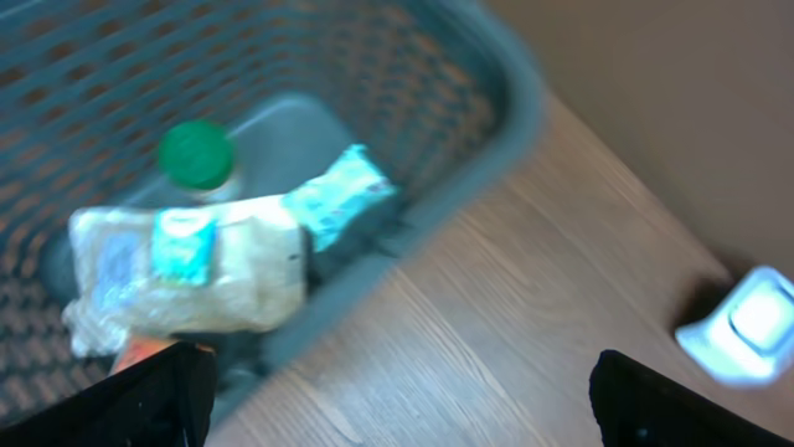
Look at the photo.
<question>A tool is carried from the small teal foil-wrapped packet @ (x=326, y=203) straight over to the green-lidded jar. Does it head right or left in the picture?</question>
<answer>left</answer>
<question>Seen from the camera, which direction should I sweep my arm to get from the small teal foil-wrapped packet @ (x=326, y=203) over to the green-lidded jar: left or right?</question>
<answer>left</answer>
